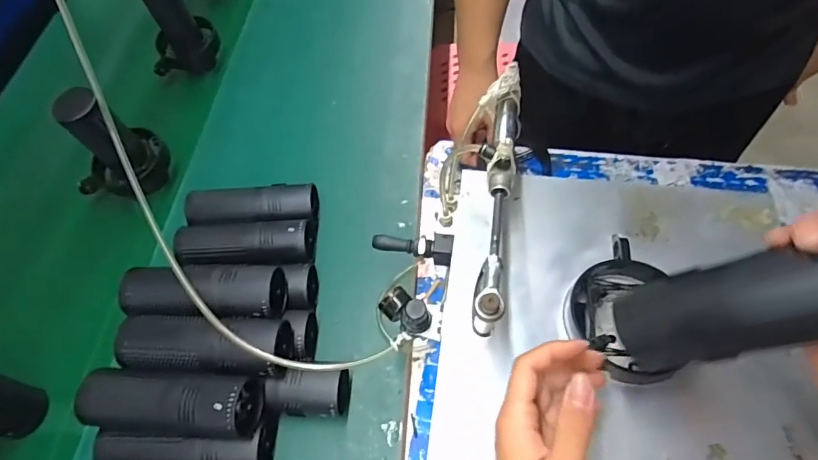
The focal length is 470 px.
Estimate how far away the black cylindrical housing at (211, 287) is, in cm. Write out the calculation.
Opposite edges: (119, 291), (287, 291)
Physical size ≈ 17.9 cm
Size in pixels = 287 − 119 = 168 px
Distance from the camera = focal length × physical size ÷ size in pixels = 470 × 17.9 ÷ 168 = 50.1 cm
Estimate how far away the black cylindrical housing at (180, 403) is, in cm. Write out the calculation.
Opposite edges: (74, 399), (262, 409)
Physical size ≈ 17.6 cm
Size in pixels = √((262 − 74)² + (409 − 399)²) = 188 px
Distance from the camera = focal length × physical size ÷ size in pixels = 470 × 17.6 ÷ 188 = 44.0 cm
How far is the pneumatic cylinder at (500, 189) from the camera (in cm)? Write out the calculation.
Opposite edges: (503, 73), (490, 334)
Physical size ≈ 21.8 cm
Size in pixels = √((503 − 490)² + (334 − 73)²) = 261 px
Distance from the camera = focal length × physical size ÷ size in pixels = 470 × 21.8 ÷ 261 = 39.3 cm
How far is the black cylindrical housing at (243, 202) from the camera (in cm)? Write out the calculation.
Opposite edges: (184, 206), (319, 200)
Physical size ≈ 18.0 cm
Size in pixels = √((319 − 184)² + (206 − 200)²) = 135 px
Distance from the camera = focal length × physical size ÷ size in pixels = 470 × 18.0 ÷ 135 = 62.7 cm
